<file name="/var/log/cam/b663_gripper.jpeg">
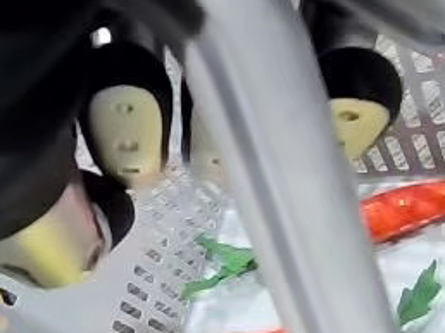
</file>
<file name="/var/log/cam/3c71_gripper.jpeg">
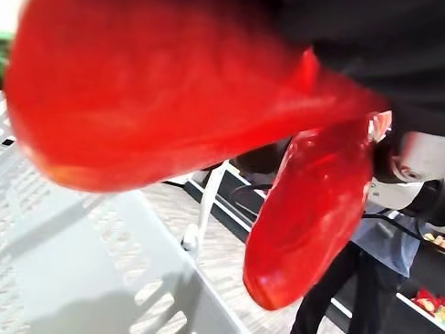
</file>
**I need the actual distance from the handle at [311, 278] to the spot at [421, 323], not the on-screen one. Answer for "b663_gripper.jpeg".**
271 mm

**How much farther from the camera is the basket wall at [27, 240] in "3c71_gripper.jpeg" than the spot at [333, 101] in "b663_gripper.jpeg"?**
122 mm

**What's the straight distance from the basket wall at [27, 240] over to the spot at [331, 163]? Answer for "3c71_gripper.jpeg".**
228 mm

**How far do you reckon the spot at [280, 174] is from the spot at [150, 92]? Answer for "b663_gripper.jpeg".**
34 mm

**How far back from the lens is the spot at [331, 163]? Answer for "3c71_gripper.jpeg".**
89 mm

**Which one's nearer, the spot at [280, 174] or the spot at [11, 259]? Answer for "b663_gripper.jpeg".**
the spot at [280, 174]

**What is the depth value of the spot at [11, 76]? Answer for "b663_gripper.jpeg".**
59 mm

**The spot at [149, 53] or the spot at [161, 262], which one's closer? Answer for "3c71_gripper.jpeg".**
the spot at [149, 53]

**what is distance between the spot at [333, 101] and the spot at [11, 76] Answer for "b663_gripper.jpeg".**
54 mm

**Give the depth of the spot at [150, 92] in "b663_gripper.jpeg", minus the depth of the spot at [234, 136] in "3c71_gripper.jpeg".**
23 mm

